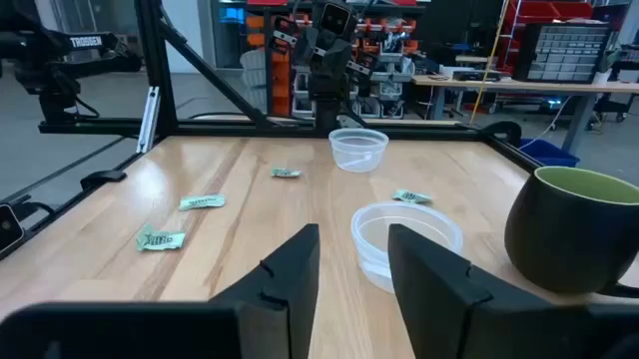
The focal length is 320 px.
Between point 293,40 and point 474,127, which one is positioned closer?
point 293,40

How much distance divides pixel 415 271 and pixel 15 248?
0.46m

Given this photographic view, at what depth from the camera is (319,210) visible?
445 mm

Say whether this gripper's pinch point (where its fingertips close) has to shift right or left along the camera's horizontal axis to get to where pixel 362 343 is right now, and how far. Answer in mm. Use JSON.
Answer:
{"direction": "right", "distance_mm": 22}

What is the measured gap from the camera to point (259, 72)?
2.68 m

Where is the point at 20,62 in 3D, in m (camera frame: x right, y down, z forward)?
(-0.610, -0.241, 0.649)

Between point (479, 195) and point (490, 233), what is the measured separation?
0.359 ft

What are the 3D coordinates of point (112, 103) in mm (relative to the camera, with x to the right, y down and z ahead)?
(-2076, -773, 3173)

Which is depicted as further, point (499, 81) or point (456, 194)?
point (499, 81)

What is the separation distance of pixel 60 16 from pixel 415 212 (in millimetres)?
5857

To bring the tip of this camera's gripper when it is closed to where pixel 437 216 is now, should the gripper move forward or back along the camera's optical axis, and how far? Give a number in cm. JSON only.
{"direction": "forward", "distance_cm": 22.6}

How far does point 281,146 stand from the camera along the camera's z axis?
26.91 inches

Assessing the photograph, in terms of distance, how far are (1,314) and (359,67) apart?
54.7 cm

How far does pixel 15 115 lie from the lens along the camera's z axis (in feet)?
12.24

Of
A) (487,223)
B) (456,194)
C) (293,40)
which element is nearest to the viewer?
(487,223)

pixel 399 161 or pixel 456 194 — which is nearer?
pixel 456 194

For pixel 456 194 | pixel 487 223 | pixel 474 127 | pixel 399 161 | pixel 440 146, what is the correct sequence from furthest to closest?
1. pixel 474 127
2. pixel 440 146
3. pixel 399 161
4. pixel 456 194
5. pixel 487 223

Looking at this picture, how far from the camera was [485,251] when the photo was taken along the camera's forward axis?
37.3 centimetres

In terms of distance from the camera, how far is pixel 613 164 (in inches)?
115.90

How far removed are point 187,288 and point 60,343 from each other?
0.985ft

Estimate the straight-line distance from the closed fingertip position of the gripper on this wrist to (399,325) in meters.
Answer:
0.20

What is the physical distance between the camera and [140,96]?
11.393 feet

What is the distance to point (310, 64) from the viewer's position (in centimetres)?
53.9

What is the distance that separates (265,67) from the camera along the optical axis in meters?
2.61

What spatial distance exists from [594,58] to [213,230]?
2.90 meters

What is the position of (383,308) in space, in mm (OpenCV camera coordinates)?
(55, 115, 291)

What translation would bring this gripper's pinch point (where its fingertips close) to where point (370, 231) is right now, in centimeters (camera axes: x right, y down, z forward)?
(4.1, 3.6, 23.8)
